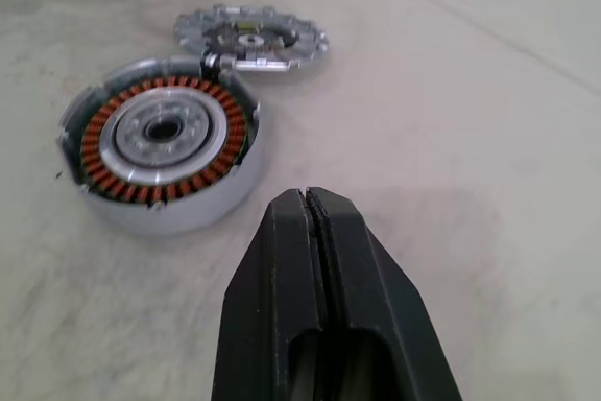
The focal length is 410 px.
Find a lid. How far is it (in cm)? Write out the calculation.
Position in the image: (250, 39)
Edges: (175, 36), (326, 40)
Apparent size = √((326 - 175)² + (40 - 36)²) = 151 px
Actual size ≈ 8.8 cm
Depth = focal length × actual size / apparent size = 410 × 8.8 / 151 = 23.9 cm
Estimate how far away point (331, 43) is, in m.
0.26
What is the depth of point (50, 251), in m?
0.18
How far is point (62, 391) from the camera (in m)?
0.15
